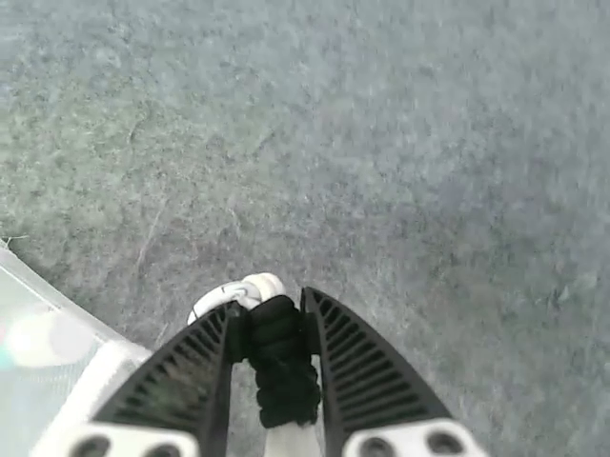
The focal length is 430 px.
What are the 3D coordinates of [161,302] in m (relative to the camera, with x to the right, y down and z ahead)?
(-0.097, 0.047, 0.275)

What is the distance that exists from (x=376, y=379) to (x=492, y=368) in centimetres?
20.0

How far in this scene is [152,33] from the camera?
36.2 cm

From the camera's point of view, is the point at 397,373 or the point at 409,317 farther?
the point at 409,317

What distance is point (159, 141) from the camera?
315 millimetres

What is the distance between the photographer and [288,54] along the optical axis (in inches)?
13.46

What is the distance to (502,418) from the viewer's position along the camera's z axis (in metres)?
0.26

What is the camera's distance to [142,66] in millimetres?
349

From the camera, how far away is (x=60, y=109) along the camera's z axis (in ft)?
1.10

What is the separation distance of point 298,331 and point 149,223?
7.78 inches

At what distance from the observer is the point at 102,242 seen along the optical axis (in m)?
0.29

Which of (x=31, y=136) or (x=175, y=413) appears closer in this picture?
(x=175, y=413)

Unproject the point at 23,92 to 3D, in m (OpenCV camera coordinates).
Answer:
(-0.232, -0.109, 0.344)

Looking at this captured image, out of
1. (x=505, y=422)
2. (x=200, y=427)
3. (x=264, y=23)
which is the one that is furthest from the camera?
(x=264, y=23)

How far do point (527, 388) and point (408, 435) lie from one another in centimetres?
22.2

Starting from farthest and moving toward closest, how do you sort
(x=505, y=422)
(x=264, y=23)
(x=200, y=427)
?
(x=264, y=23) → (x=505, y=422) → (x=200, y=427)

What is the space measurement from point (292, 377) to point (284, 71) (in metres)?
0.27

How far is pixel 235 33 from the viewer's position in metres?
0.35

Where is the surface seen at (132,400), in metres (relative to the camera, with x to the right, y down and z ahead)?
(-0.036, 0.034, 0.085)

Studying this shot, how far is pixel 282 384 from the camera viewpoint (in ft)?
0.40

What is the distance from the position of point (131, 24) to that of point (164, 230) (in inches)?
7.77

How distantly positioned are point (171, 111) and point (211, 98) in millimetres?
32
